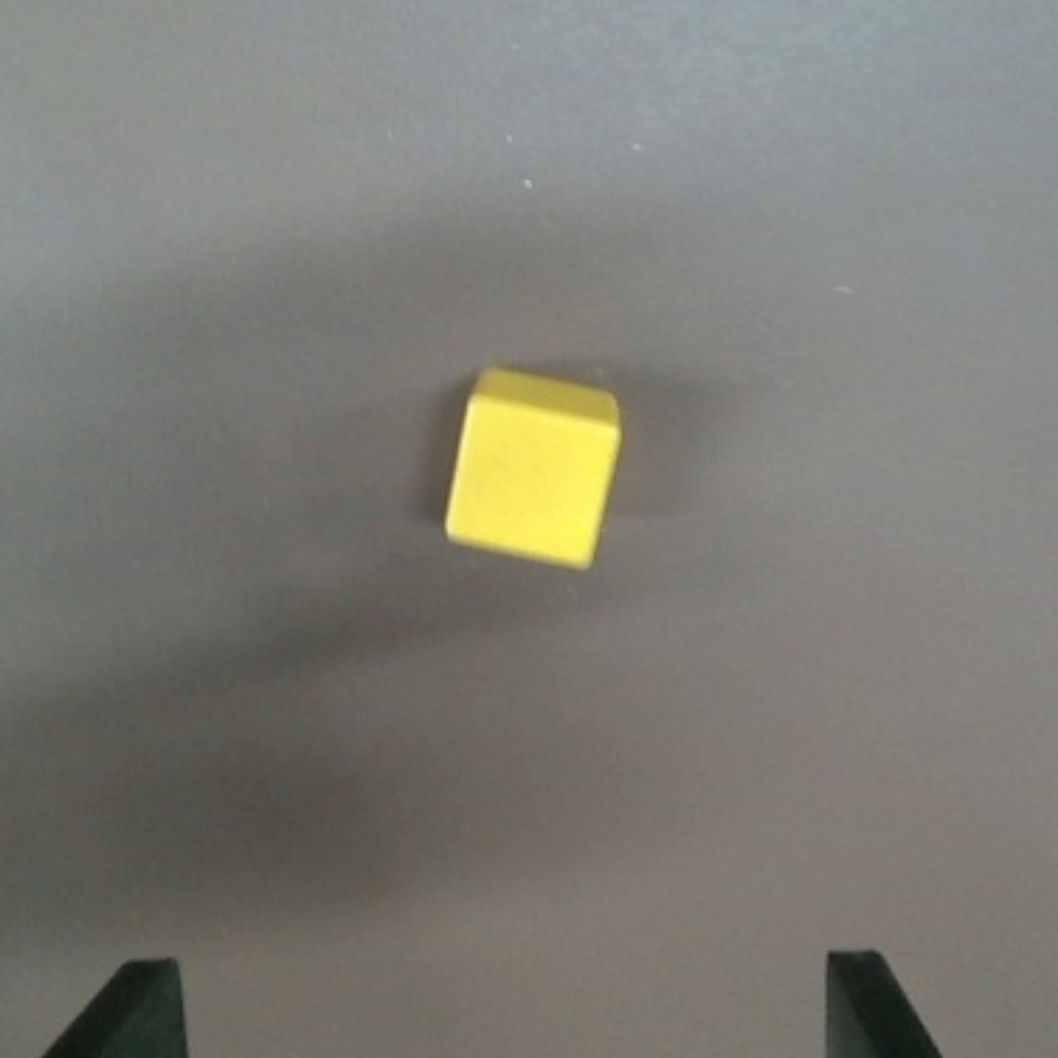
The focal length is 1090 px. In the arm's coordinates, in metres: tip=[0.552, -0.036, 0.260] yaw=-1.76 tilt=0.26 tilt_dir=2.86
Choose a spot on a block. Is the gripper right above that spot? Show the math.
Block: at (536, 471)
Where the gripper would land: (555, 510)
Offset right in the image ~ -0.007 m
Offset up in the image ~ 0.014 m
Image right, in the arm's axes = (cos(yaw), sin(yaw)) = (cos(-1.76), sin(-1.76)) = (-0.188, -0.982)
Image up, in the arm's axes = (-sin(yaw), cos(yaw)) = (0.982, -0.188)
Move = offset right * image right + offset up * image up = -0.007 * (-0.188, -0.982) + 0.014 * (0.982, -0.188) = (0.015, 0.004) m
New position = tip + move = (0.552, -0.036) + (0.015, 0.004) = (0.567, -0.032) m
Length of the move = sqrt(0.015**2 + 0.004**2) = 0.016 m
Lined up (within 0.02 m)? 0.016 < 0.02, so yes
